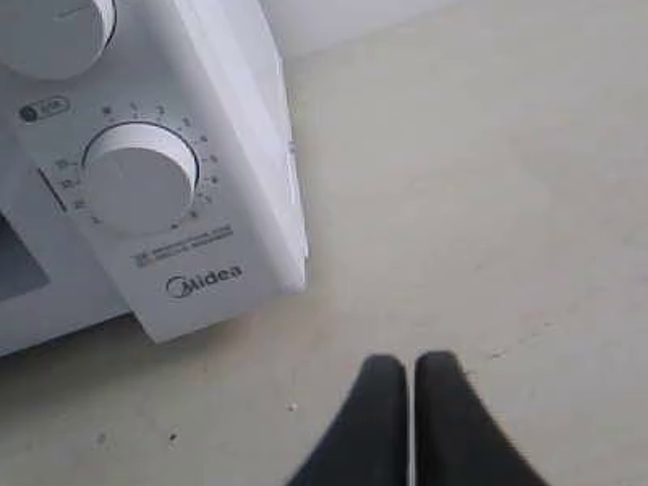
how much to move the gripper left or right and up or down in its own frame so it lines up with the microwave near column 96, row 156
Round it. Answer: Left: 5 in and down: 1 in.
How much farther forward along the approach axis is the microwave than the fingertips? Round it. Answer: 8 in.
